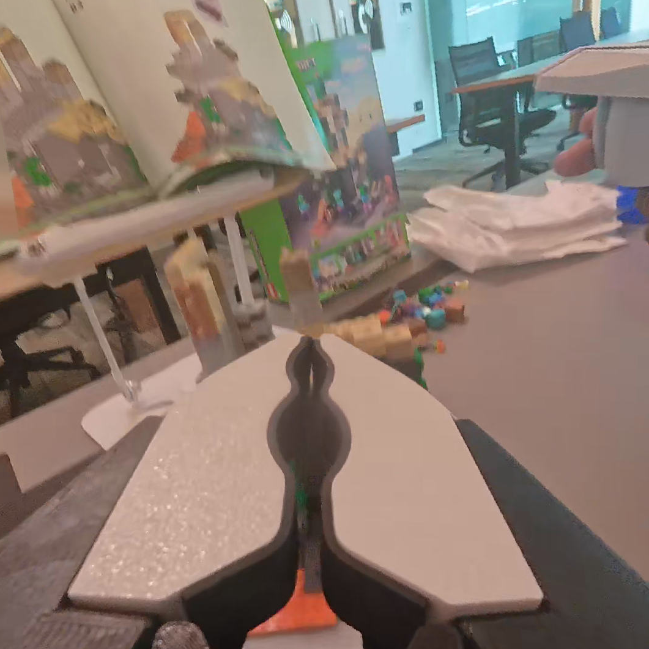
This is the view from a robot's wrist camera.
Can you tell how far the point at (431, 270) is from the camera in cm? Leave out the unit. 63.2
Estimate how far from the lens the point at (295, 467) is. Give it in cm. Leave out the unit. 27.2
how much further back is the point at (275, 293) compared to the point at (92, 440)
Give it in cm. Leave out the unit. 21.0
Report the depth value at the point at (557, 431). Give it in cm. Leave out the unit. 31.2
